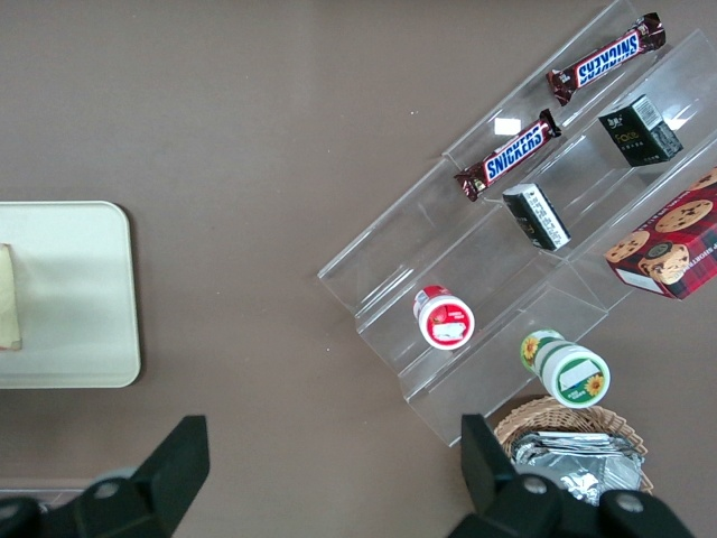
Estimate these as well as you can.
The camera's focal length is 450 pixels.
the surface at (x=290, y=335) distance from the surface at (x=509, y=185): 35.8cm
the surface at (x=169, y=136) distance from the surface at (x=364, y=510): 59.9cm
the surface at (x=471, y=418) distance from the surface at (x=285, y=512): 64.5cm
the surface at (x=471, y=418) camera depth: 13.3cm
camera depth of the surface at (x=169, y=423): 65.1cm
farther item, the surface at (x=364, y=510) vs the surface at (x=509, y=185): the surface at (x=364, y=510)
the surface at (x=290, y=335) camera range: 62.7cm
